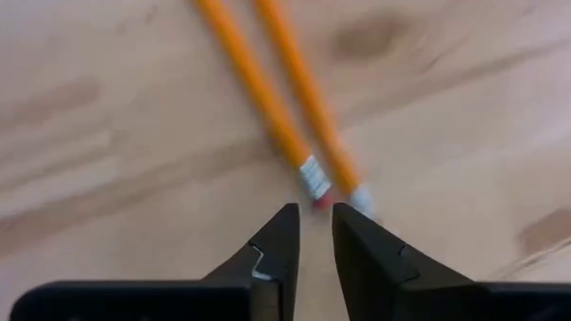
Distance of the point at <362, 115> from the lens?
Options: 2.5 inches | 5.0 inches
5.0 inches
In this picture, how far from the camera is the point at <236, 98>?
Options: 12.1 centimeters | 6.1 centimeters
12.1 centimeters
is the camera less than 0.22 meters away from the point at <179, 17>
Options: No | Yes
Yes
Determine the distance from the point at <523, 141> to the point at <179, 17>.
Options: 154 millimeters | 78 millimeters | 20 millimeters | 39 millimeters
154 millimeters
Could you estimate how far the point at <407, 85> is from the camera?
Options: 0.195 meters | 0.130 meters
0.130 meters
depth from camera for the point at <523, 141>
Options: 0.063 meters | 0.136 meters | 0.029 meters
0.136 meters
